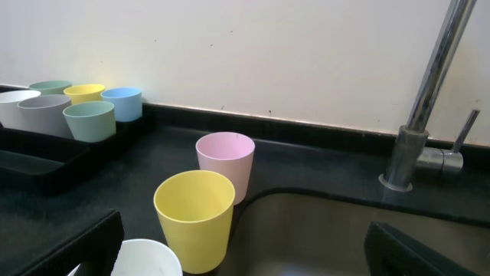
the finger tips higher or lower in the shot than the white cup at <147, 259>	higher
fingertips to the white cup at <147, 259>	9.2 cm left, 13.2 cm down, 8.2 cm forward
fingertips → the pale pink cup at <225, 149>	25.9 cm
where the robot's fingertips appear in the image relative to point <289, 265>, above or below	above
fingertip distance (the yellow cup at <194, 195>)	18.4 cm
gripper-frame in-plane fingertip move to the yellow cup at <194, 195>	5.6 cm left, 10.5 cm down
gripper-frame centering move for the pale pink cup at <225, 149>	3.0 cm left, 10.2 cm down
